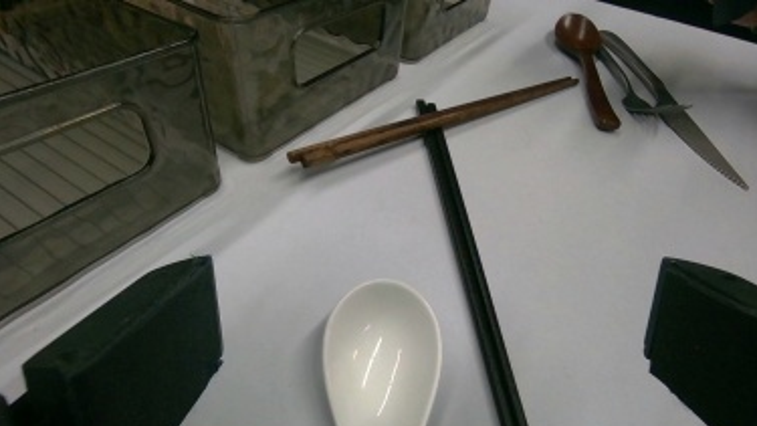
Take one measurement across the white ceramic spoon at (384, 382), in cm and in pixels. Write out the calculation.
Physical span ≈ 3.8 cm
Opposite edges: (326, 382), (437, 382)
Span in pixels = 437 − 326 = 111 px
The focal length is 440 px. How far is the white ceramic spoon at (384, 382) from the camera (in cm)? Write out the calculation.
Distance from the camera = focal length × physical span ÷ span in pixels = 440 × 3.8 ÷ 111 = 15.1 cm
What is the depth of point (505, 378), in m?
0.166
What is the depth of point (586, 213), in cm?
24.4
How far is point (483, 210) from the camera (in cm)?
23.6
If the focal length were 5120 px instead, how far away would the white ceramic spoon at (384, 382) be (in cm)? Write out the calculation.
Distance from the camera = focal length × physical span ÷ span in pixels = 5120 × 3.8 ÷ 111 = 175.3 cm
